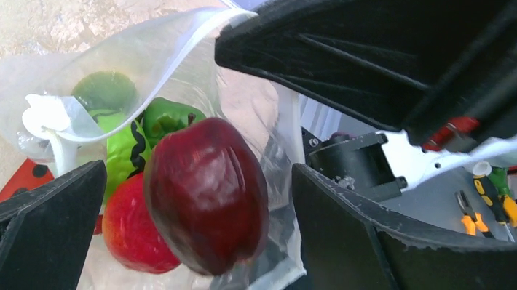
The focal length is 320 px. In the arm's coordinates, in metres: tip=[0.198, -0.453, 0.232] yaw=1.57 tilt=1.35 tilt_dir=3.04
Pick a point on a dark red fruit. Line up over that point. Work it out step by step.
Dark red fruit: pixel (206, 195)
Going straight down, the gripper lands at: (197, 168)
Offset right in the picture ≈ -0.002 m
Offset up in the picture ≈ -0.017 m
Picture right, in the arm's axes = (cos(yaw), sin(yaw)) = (cos(1.57), sin(1.57)) = (0.001, 1.000)
Picture up, in the arm's axes = (-sin(yaw), cos(yaw)) = (-1.000, 0.001)
Move = offset right × picture right + offset up × picture up = -0.002 × (0.001, 1.000) + (-0.017) × (-1.000, 0.001) = (0.017, -0.002) m
Goal = tip + move = (0.198, -0.453) + (0.017, -0.002) = (0.215, -0.455) m
Length of the move = √(0.017² + (-0.002)²) = 0.017 m
Lined up to begin with (within 0.02 m)? 0.017 < 0.02, so yes
